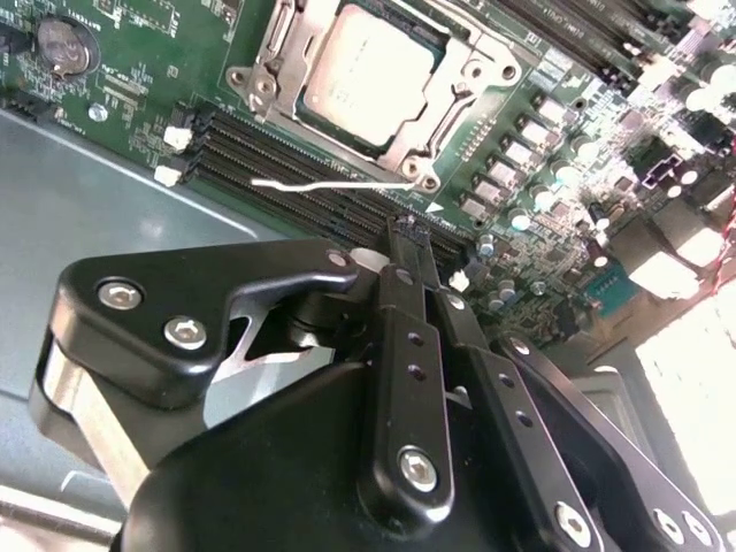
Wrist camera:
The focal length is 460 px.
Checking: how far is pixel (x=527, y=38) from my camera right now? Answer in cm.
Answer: About 16.7 centimeters.
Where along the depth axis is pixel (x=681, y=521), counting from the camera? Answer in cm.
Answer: About 7.9 centimeters.
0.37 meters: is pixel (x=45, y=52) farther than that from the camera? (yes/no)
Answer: No.
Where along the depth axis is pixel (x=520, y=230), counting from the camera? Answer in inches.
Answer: About 8.6 inches.
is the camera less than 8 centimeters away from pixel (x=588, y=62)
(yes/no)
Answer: No.
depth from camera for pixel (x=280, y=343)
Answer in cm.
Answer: About 10.9 centimeters.
